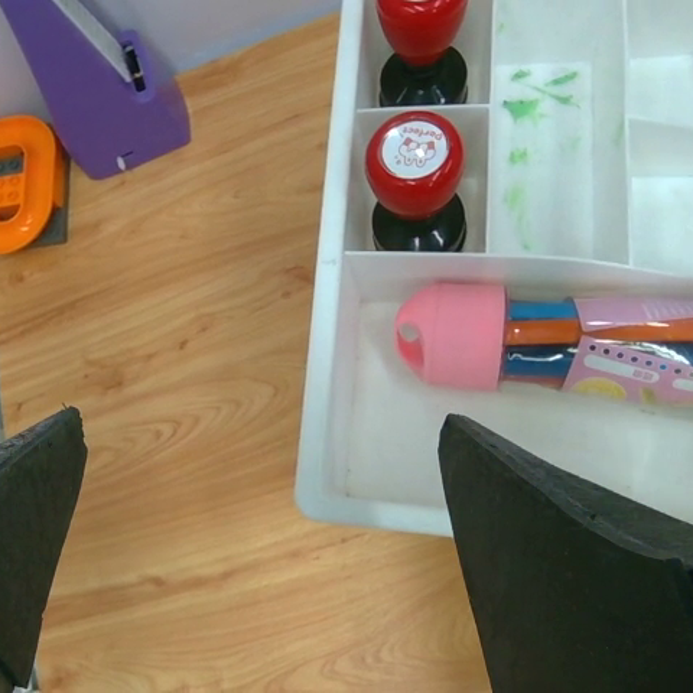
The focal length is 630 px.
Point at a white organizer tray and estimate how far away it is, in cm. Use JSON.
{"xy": [618, 188], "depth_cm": 24.9}
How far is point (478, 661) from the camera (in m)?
0.419
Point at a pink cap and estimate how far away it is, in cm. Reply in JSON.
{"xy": [452, 318], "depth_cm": 23.4}
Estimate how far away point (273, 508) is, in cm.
47.7
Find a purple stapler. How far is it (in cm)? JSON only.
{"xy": [109, 87], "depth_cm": 49.9}
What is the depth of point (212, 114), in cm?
58.0
